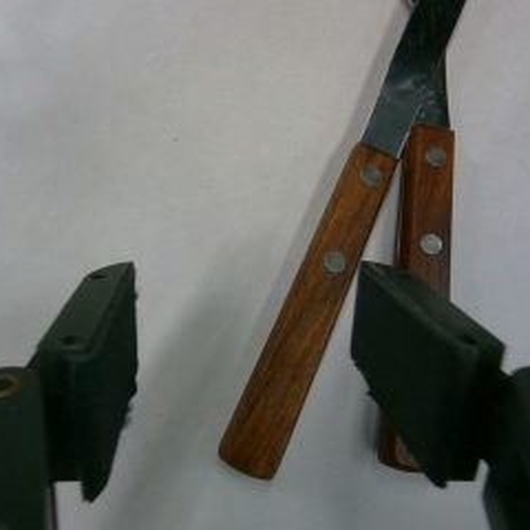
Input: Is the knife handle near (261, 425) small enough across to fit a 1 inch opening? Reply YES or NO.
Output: YES.
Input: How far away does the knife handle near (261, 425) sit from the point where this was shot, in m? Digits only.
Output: 0.130
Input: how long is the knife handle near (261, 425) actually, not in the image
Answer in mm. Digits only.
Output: 100
